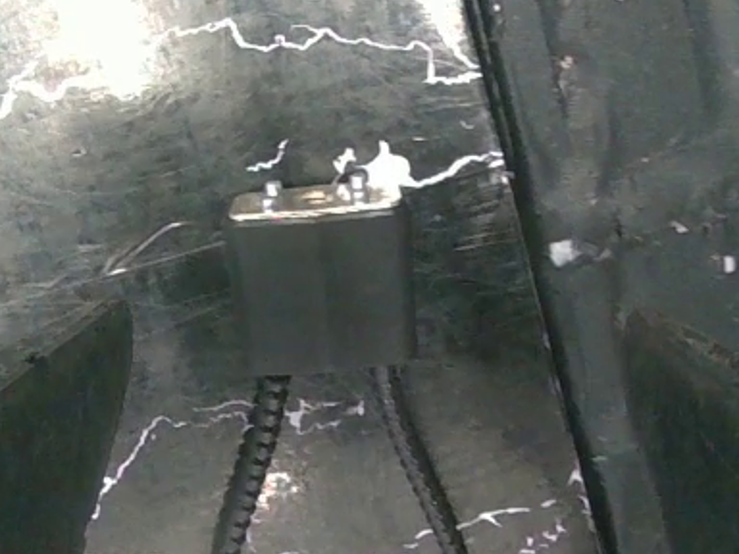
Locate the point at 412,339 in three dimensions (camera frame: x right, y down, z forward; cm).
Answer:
(0.8, 1.2, 15.7)

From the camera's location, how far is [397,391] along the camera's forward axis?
7.01 inches

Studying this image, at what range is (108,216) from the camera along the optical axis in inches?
6.41

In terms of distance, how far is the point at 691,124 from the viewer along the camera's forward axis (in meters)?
0.169

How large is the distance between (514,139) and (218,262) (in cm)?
6.5

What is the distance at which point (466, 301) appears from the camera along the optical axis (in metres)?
0.174

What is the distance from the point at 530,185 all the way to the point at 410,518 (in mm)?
77

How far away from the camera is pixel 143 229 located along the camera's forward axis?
0.538 ft

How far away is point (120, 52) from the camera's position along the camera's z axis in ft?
0.507

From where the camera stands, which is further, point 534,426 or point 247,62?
point 534,426

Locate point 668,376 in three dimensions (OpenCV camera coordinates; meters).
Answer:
(0.045, 0.015, 0.126)

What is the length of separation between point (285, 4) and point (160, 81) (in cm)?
2.8

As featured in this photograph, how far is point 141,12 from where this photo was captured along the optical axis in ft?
0.501

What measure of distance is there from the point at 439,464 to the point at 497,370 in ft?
0.081

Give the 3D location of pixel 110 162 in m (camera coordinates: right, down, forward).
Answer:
(-0.050, -0.022, 0.160)

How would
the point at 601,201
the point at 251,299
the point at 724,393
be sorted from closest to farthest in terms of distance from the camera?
the point at 724,393 < the point at 251,299 < the point at 601,201

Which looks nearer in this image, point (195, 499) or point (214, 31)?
point (214, 31)

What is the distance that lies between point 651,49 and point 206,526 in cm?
13.7

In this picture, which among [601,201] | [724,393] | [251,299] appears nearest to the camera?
[724,393]

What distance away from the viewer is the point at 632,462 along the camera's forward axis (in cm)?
19.2

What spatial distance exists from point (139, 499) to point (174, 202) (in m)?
0.064

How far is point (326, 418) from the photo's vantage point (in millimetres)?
178

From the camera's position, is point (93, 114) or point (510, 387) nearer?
point (93, 114)
